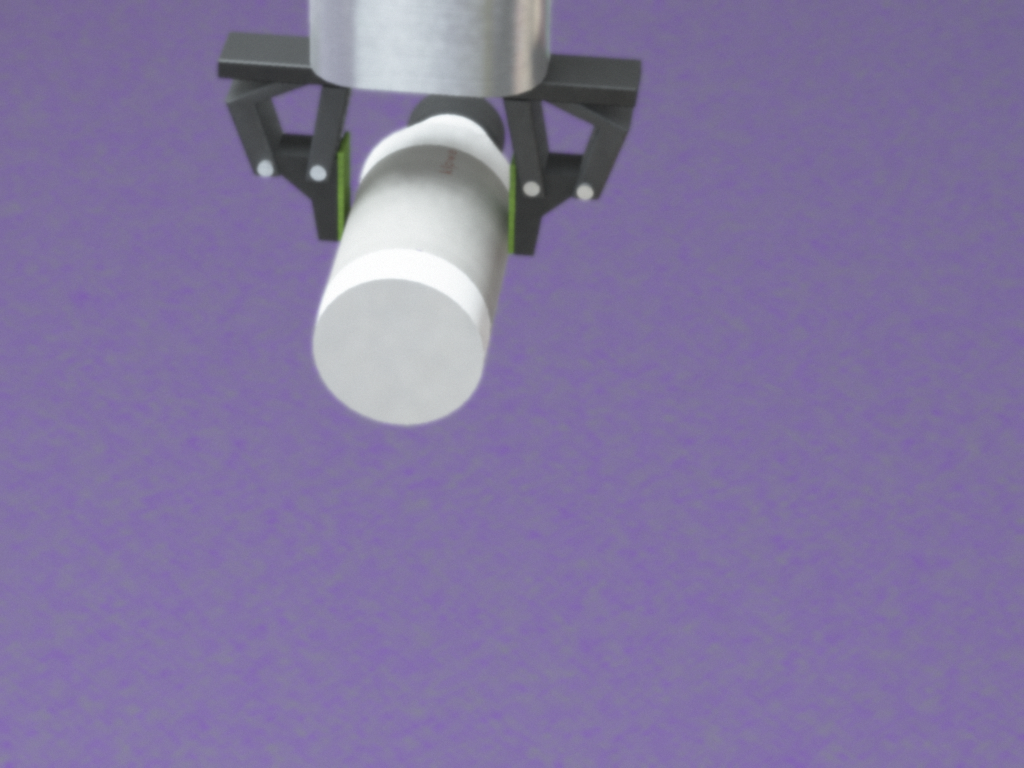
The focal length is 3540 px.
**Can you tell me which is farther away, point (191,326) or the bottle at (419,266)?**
Point (191,326)

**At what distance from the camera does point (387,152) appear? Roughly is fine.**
Roughly 1.0 m

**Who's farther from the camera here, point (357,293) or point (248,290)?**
Point (248,290)

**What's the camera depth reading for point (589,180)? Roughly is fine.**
Roughly 1.0 m

